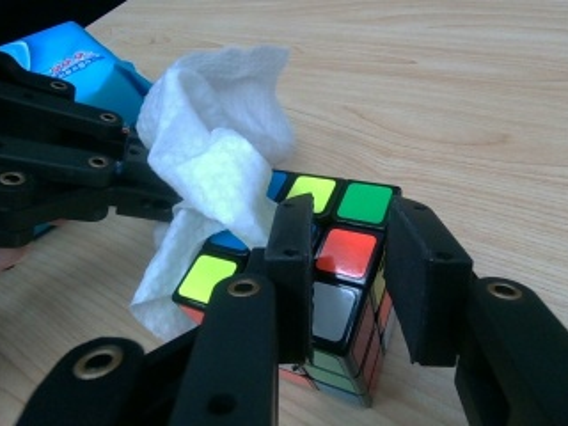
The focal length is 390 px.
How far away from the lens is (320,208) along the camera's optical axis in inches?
4.00

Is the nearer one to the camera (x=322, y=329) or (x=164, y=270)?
(x=322, y=329)

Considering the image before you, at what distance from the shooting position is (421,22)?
0.29 meters

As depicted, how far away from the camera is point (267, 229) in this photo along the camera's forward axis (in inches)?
3.90

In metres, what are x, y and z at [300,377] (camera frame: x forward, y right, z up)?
(0.123, 0.006, -0.053)

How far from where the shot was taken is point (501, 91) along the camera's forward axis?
0.705 feet

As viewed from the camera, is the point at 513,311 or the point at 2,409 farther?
the point at 2,409

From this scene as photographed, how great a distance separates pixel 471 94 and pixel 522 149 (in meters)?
0.05

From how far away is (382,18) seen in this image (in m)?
0.31

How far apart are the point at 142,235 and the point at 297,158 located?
9.6 cm

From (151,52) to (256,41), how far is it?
0.11m

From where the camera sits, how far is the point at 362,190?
10.4 cm

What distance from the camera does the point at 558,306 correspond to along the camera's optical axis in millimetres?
135

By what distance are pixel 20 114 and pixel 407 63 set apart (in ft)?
0.74

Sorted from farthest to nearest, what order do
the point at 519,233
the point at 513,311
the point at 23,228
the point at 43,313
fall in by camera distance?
the point at 43,313
the point at 519,233
the point at 23,228
the point at 513,311

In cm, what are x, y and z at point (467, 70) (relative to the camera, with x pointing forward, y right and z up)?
(23.6, 11.7, 9.1)

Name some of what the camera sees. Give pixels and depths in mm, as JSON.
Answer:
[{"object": "cube", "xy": [347, 252], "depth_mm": 93}, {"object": "tissue", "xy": [212, 151], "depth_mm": 117}]

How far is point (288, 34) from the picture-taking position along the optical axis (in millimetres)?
330
